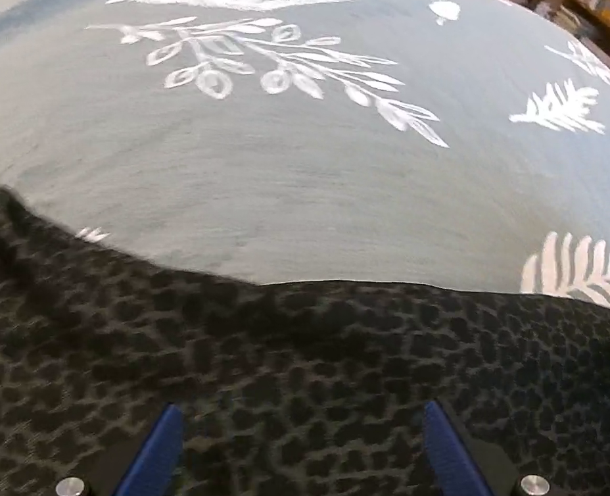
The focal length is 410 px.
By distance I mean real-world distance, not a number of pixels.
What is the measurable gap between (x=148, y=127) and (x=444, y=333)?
0.211 m

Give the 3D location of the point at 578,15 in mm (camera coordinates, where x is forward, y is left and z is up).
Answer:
(1723, -1609, 1463)

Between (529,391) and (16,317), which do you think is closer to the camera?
(16,317)

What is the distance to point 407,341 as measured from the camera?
0.168 meters

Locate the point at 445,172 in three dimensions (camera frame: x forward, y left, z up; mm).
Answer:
(266, -96, 54)

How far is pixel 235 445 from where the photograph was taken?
13.6cm

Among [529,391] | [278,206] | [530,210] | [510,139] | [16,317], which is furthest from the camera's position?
[510,139]

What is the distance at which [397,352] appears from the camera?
0.539ft

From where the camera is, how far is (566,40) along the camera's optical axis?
0.571m

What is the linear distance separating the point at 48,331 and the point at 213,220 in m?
0.101

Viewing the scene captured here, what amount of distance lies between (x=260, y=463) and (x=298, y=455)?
15 mm

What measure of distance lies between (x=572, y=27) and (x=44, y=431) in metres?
2.722

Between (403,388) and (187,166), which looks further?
(187,166)

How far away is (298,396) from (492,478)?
0.092 metres

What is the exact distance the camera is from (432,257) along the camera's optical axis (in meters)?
0.230

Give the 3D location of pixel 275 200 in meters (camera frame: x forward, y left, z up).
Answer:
(0.225, 0.016, 0.026)

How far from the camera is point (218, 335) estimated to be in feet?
0.518

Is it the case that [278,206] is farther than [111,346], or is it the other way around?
[278,206]

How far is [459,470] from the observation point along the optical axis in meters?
0.079

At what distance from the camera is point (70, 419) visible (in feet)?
0.423

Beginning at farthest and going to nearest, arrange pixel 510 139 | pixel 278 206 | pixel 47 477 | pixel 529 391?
pixel 510 139 → pixel 278 206 → pixel 529 391 → pixel 47 477

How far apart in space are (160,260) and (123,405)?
75 mm

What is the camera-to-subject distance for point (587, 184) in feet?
1.016
